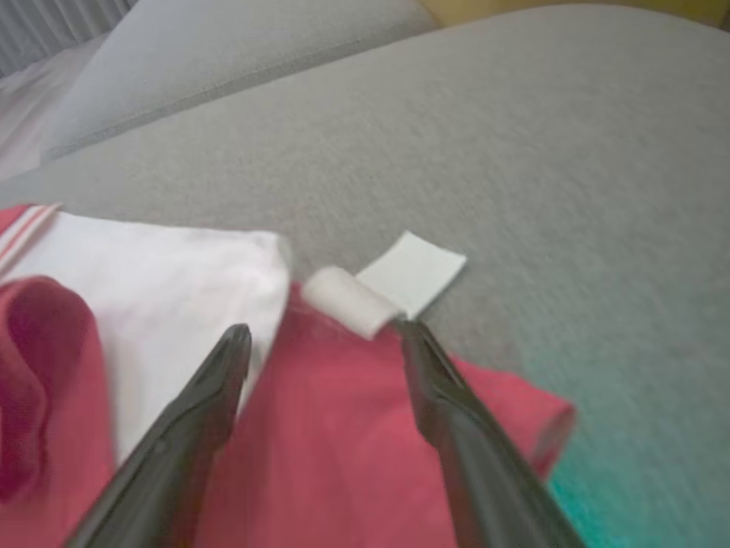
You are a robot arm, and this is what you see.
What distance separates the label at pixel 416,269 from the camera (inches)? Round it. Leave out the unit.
5
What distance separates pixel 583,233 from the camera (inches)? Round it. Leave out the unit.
5
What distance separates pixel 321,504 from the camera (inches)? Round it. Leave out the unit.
3
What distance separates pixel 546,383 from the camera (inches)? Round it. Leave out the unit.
4
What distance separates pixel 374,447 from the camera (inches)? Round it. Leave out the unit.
4
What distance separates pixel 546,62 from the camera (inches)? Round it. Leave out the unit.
9
